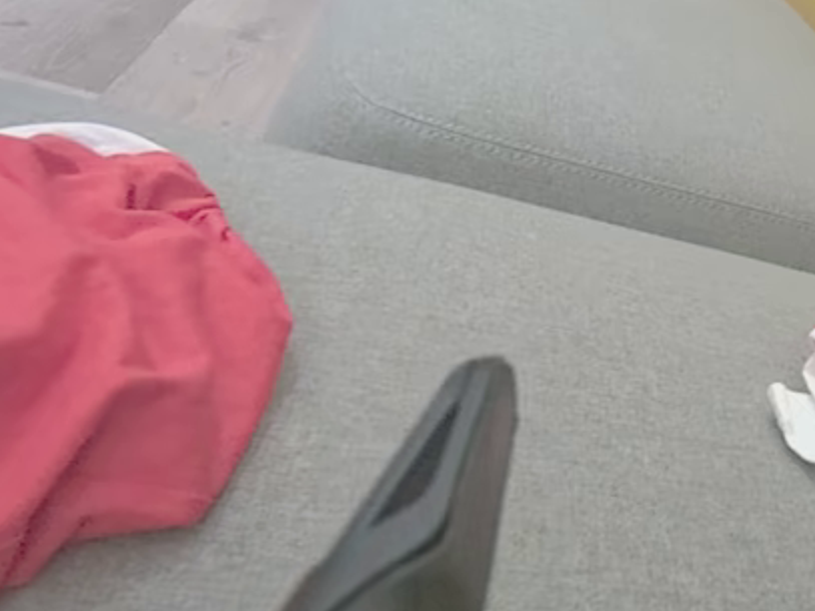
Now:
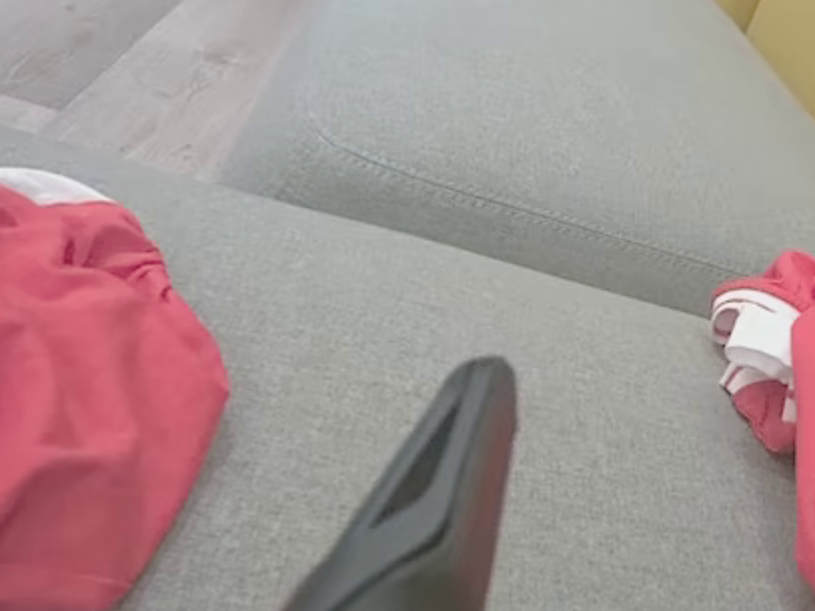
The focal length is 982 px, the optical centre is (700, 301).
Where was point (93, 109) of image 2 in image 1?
[133, 90]
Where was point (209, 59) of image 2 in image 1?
[241, 37]
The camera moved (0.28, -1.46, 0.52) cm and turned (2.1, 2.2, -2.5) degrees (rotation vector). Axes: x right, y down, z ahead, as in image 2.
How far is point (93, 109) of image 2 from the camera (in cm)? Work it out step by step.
Same point in image 1: (133, 90)
Lens distortion: too large to triangulate
Depth ~ 116.6 cm
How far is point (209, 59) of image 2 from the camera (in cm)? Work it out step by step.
Same point in image 1: (241, 37)
Lens distortion: small
Without the rotation = (241, 37) rotated by (-2.1, -2.2, 2.5) degrees = (210, 50)
Disparity in y = 50 - 59 = -9 px, too small to triangulate
Depth ~ 142.5 cm
